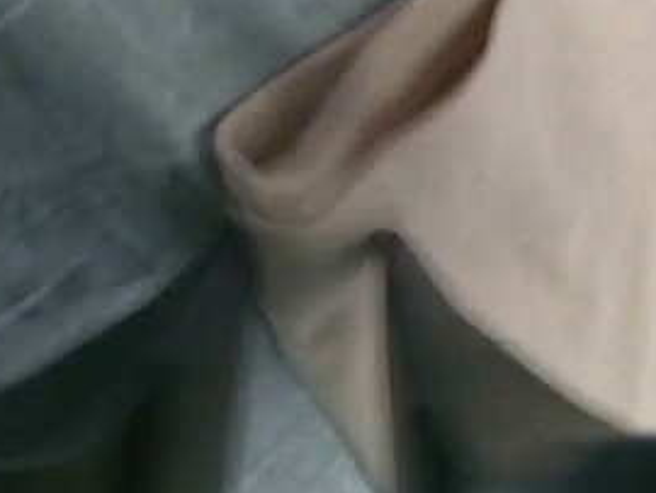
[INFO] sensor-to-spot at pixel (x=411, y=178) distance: 16.5 centimetres
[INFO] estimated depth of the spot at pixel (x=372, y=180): 16.0 centimetres
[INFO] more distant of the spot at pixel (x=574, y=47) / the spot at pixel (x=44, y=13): the spot at pixel (x=574, y=47)
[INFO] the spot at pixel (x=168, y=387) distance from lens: 8.9 centimetres
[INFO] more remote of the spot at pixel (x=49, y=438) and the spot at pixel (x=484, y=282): the spot at pixel (x=484, y=282)
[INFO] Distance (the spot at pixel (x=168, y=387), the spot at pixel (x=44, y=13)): 6.0 centimetres
